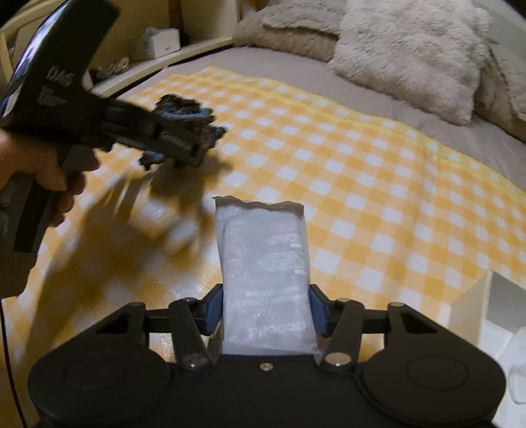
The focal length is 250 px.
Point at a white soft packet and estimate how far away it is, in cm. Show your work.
Position in the image: (263, 263)
Endpoints: (222, 278), (309, 273)
Size in pixels = √((309 − 222)² + (278 − 273)²) = 87 px
Physical size ≈ 4.7 cm
Distance = focal length × physical size / size in pixels = 250 × 4.7 / 87 = 13.5 cm
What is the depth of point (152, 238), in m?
0.194
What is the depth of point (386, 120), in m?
0.333
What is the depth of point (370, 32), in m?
0.370
